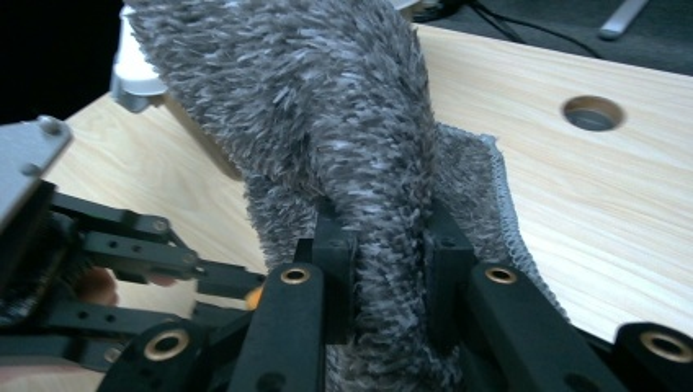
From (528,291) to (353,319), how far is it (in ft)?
0.121

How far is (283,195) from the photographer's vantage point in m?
0.102

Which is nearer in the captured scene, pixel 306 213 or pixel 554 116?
pixel 306 213

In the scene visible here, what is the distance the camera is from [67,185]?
391 millimetres

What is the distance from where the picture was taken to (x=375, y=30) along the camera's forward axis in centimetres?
8.2

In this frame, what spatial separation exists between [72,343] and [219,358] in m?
0.118

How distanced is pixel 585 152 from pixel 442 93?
145 millimetres

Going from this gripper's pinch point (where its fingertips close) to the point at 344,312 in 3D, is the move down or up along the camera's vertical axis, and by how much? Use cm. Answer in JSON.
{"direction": "down", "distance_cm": 1.9}

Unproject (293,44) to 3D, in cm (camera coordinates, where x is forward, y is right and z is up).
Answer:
(8.3, -1.2, 3.5)

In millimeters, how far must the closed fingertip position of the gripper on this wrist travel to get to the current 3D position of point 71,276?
144

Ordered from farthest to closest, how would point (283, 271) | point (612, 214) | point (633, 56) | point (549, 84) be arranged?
point (633, 56), point (549, 84), point (612, 214), point (283, 271)

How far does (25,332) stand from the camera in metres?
0.138

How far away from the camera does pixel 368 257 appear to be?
8.0 cm

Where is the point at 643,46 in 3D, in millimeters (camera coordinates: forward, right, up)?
(1302, 1096, 551)

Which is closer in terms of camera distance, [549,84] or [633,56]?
[549,84]

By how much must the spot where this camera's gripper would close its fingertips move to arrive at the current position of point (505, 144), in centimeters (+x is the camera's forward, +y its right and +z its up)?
(20.4, 13.4, 5.2)

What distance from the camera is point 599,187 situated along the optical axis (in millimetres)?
274

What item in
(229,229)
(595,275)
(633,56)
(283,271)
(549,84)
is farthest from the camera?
(633,56)

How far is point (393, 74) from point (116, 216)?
0.518 feet

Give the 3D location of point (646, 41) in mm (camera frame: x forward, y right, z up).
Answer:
(1315, 1119, 575)

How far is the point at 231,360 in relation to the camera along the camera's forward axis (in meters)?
0.066

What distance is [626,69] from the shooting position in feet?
1.150

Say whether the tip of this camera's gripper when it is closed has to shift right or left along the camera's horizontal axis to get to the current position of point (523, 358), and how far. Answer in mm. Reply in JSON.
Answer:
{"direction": "right", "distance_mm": 16}

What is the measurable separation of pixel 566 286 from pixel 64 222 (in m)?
0.288

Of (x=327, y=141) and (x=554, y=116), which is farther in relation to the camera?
(x=554, y=116)

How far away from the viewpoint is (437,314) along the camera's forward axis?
7.9 centimetres

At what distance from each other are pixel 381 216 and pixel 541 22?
5.977ft
